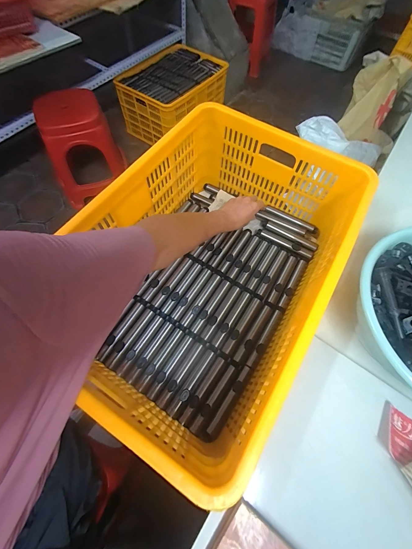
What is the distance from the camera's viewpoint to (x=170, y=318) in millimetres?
541

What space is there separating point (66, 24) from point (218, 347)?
1378 millimetres

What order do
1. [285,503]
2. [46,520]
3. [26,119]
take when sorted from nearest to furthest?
[285,503] → [46,520] → [26,119]

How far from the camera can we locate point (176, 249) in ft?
1.36

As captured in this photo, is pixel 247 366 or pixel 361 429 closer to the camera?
pixel 361 429

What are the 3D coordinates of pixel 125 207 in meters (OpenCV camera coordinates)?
(-0.161, -0.135, 0.476)

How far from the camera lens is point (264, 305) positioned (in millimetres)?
555

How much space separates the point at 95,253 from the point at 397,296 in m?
0.44

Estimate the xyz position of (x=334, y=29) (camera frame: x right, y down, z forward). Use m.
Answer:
(1.006, -1.926, 1.801)

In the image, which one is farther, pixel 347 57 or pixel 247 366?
pixel 347 57

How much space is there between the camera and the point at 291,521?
0.32 m

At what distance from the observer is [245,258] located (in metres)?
0.60

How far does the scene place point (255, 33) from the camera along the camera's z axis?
168.7cm

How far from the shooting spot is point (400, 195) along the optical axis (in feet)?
1.98

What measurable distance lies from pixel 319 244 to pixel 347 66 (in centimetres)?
237.0

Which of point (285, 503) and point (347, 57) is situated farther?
point (347, 57)

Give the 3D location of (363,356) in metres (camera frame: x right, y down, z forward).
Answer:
(0.270, 0.140, 0.422)

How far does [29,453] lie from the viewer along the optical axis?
0.28 m

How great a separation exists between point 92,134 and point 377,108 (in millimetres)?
1313

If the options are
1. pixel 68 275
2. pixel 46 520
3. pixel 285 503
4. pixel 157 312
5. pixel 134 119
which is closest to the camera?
pixel 68 275

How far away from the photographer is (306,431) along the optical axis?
356mm

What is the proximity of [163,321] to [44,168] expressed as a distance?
1.41 metres

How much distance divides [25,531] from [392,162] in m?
1.03
